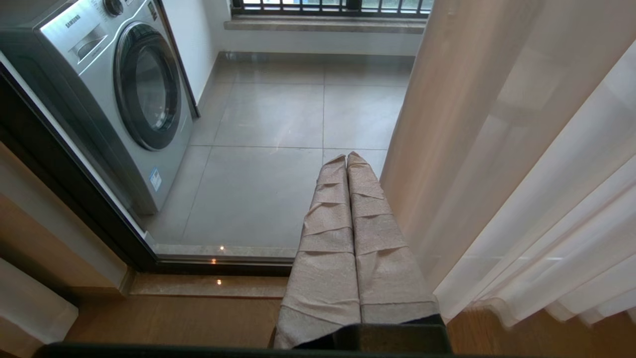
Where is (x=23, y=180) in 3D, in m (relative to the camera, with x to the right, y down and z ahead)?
(-0.730, -0.007, 0.768)

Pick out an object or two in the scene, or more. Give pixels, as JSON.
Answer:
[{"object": "washing machine", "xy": [124, 89]}]

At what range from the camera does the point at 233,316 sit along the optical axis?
117.3 centimetres

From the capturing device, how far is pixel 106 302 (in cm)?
119.0

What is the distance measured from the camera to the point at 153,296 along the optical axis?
1208 millimetres

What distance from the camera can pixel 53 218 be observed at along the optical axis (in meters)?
0.860

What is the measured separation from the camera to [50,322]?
1.043 metres

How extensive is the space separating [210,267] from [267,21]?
1462 mm

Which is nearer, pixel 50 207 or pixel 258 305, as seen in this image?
pixel 50 207

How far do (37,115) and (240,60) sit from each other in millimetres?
1591

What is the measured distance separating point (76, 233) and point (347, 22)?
1.724 m

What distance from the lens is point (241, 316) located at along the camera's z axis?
1171mm

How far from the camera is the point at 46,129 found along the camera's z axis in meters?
0.693

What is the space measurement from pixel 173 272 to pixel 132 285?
0.152 m

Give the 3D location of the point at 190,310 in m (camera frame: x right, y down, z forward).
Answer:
(-0.492, 0.471, 1.181)

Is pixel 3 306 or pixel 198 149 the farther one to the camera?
pixel 198 149

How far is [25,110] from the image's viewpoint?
0.651m

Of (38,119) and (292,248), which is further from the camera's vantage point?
(292,248)
